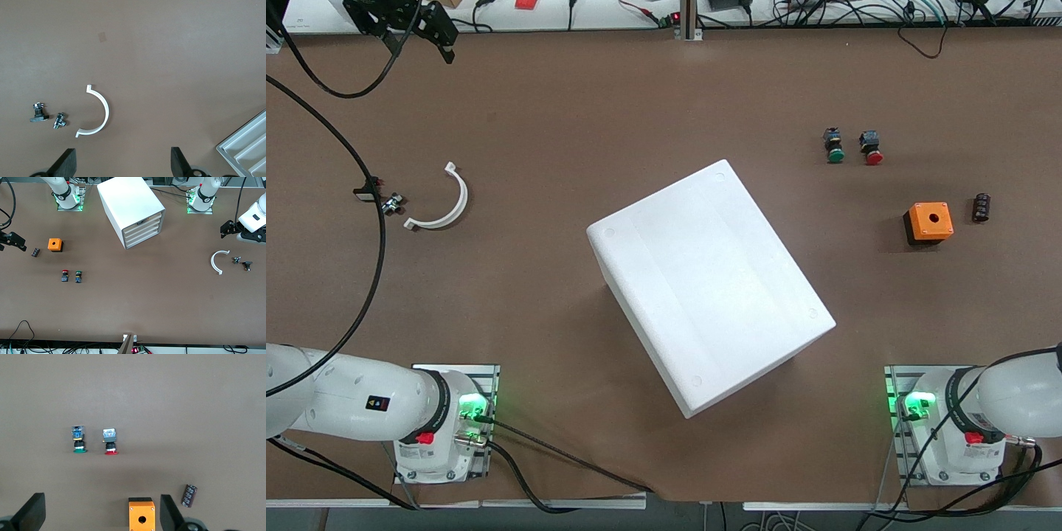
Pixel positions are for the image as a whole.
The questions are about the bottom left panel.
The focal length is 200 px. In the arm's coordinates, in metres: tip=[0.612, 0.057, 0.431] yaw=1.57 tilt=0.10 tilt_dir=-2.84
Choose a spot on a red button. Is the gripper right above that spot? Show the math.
Red button: at (110, 441)
Where the gripper would land: (116, 444)
Error right in the image ≈ -0.017 m
Error up in the image ≈ 0.011 m
Image right, in the arm's axes = (cos(yaw), sin(yaw)) = (cos(1.57), sin(1.57)) = (0.001, 1.000)
Image up, in the arm's axes = (-sin(yaw), cos(yaw)) = (-1.000, 0.001)
Move = error right * image right + error up * image up = -0.017 * (0.001, 1.000) + 0.011 * (-1.000, 0.001) = (-0.011, -0.017) m
Target = tip + move = (0.612, 0.057) + (-0.011, -0.017) = (0.601, 0.040) m
Distance to move = sqrt((-0.011)^2 + (-0.017)^2) = 0.02025 m
Lined up (within 0.02 m)? 0.02025 >= 0.02, so no
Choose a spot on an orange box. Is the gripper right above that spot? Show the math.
Orange box: at (141, 516)
Where the gripper would land: (116, 444)
Error right in the image ≈ 0.067 m
Error up in the image ≈ -0.198 m
Image right, in the arm's axes = (cos(yaw), sin(yaw)) = (cos(1.57), sin(1.57)) = (0.001, 1.000)
Image up, in the arm's axes = (-sin(yaw), cos(yaw)) = (-1.000, 0.001)
Move = error right * image right + error up * image up = 0.067 * (0.001, 1.000) + (-0.198) * (-1.000, 0.001) = (0.198, 0.067) m
Target = tip + move = (0.612, 0.057) + (0.198, 0.067) = (0.810, 0.124) m
Distance to move = sqrt(0.198^2 + 0.067^2) = 0.209 m
Lined up (within 0.02 m)? 0.209 >= 0.02, so no
